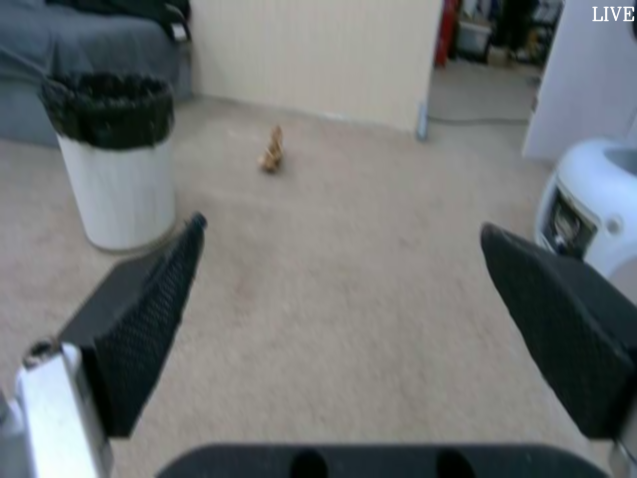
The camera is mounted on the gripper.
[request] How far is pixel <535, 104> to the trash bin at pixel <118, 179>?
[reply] 1565 millimetres.
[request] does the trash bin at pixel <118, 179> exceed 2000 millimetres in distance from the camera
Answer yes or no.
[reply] No.
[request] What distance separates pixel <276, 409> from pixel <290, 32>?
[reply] 1410 millimetres.
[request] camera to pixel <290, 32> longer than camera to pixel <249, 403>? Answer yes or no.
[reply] Yes.
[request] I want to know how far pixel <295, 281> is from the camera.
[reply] 688 millimetres.
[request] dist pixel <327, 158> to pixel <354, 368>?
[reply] 799 millimetres.
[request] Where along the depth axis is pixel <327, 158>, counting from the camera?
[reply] 1231 millimetres.
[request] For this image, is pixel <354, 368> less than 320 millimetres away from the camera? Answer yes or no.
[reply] No.
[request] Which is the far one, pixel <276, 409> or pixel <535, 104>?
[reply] Pixel <535, 104>.
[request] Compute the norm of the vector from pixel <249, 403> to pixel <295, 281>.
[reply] 247 millimetres.
